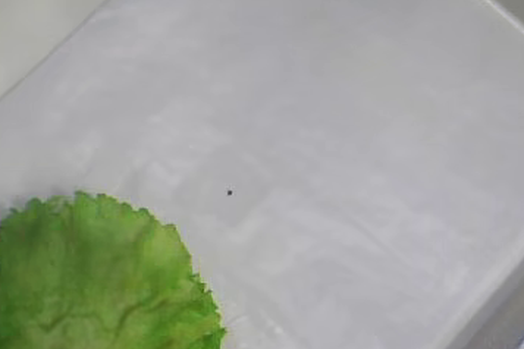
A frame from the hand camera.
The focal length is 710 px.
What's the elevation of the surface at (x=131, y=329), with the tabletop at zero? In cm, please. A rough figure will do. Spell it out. two centimetres
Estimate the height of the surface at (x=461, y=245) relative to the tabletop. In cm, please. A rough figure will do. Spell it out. zero centimetres
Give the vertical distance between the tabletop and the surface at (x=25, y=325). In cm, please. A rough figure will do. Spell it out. two centimetres
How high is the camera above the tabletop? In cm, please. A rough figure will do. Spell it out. thirty centimetres
